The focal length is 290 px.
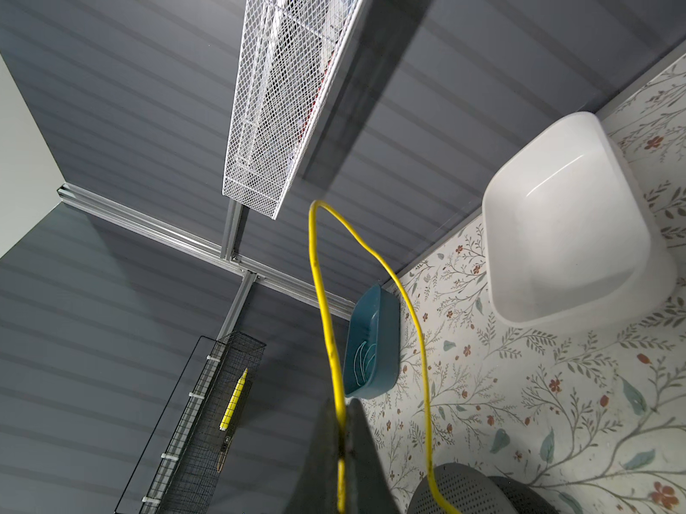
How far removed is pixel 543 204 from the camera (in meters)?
0.418

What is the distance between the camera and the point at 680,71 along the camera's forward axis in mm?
317

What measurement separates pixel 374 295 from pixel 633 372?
20.75 inches

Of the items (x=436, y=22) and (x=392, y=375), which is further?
(x=392, y=375)

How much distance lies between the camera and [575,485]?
27.5 cm

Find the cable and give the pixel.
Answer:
[423,351]

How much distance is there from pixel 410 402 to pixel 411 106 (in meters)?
0.491

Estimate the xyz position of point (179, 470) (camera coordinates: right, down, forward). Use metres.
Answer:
(-0.374, 0.459, 0.673)

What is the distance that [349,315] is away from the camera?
1.036 meters

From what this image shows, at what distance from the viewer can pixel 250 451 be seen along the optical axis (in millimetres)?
755

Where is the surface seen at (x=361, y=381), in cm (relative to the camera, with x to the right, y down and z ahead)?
(4.4, 28.2, 70.8)

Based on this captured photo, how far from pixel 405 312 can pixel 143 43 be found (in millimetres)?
688

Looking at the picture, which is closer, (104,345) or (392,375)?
(392,375)

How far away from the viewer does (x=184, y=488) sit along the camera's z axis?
2.181 ft

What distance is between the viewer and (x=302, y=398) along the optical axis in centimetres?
85.9

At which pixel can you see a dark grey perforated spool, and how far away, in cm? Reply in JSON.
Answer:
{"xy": [459, 489], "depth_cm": 30.7}

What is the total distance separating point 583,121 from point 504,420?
353mm

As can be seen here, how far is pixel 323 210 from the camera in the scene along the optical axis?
69.8 centimetres

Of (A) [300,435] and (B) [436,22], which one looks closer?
(B) [436,22]
